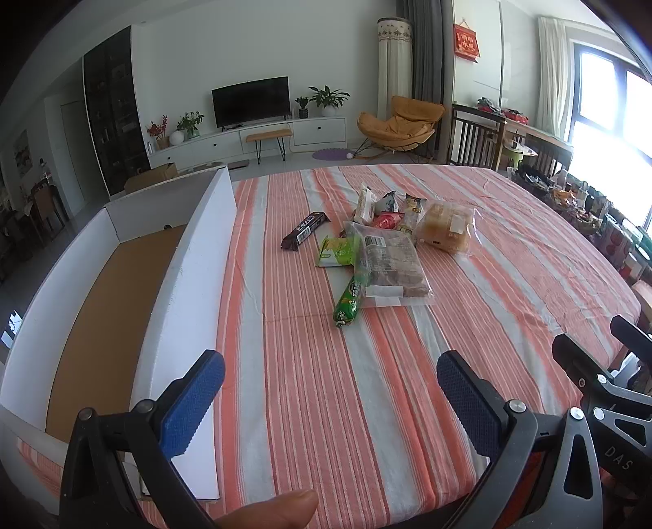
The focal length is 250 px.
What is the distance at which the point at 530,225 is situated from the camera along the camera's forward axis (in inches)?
16.58

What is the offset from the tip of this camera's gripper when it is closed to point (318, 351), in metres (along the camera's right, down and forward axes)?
(-0.010, 0.036, 0.110)

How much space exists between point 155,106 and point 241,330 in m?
3.219

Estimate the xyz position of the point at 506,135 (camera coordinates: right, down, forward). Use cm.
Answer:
(152.2, -123.6, 147.3)

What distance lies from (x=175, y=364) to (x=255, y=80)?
2.972 meters

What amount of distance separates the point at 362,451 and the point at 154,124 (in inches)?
132.07

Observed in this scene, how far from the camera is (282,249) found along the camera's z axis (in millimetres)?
366

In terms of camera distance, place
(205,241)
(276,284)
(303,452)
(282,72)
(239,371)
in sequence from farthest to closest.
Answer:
1. (282,72)
2. (276,284)
3. (205,241)
4. (239,371)
5. (303,452)

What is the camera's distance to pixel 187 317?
186mm

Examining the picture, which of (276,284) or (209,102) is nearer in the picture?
(276,284)

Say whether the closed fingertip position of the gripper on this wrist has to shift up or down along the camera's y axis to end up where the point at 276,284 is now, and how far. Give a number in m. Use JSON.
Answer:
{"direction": "up", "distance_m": 0.028}

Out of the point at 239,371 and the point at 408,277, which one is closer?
the point at 239,371

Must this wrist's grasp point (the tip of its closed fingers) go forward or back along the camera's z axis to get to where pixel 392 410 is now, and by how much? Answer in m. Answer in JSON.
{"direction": "forward", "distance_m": 0.061}

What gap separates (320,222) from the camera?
1.334ft

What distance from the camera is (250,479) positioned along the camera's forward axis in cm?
14.6

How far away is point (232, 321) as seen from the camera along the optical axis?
269 millimetres

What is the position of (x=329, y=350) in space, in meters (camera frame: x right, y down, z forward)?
(0.001, 0.070, 0.241)

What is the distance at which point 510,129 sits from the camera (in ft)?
5.401

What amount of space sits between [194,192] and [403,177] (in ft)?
1.612

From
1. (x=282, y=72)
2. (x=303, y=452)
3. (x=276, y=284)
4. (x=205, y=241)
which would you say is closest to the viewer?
(x=303, y=452)

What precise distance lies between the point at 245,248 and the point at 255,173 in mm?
2115

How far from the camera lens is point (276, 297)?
0.295m

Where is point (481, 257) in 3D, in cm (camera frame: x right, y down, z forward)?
(23.8, -3.5, 34.1)

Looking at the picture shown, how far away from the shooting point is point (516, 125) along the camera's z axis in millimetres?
1315

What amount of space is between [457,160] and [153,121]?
3.419 m

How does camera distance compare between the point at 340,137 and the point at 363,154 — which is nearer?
the point at 363,154

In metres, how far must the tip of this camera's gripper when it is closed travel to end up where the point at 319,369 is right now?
0.107
